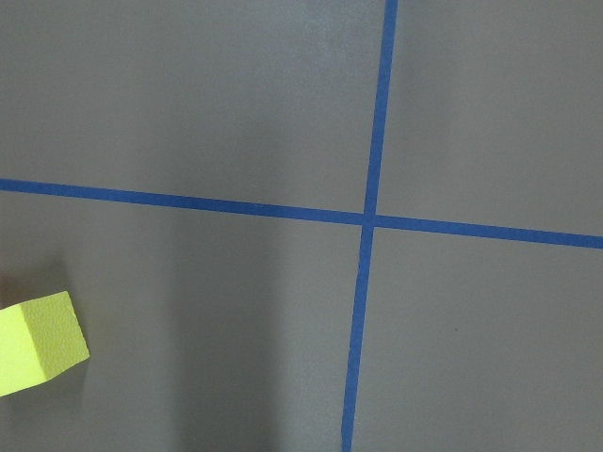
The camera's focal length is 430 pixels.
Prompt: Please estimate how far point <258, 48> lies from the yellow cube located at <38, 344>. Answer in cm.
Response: 29 cm

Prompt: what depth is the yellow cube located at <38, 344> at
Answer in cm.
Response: 32 cm

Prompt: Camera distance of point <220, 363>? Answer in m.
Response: 0.37 m

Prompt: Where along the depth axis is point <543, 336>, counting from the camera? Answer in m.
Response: 0.36 m

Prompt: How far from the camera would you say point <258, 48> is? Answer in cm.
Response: 37 cm

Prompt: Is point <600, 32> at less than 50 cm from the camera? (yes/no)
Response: yes

